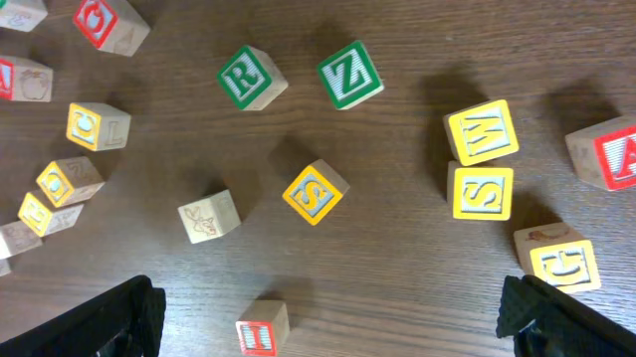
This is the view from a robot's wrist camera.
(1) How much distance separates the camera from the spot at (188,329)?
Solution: 0.303 m
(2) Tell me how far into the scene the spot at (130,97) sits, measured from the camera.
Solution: 0.268 m
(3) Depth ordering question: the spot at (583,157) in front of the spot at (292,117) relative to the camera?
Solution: yes
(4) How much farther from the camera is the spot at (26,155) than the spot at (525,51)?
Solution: 0.117 m
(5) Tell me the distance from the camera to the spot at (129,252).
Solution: 0.301 m
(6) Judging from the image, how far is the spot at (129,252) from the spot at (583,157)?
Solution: 0.358 m
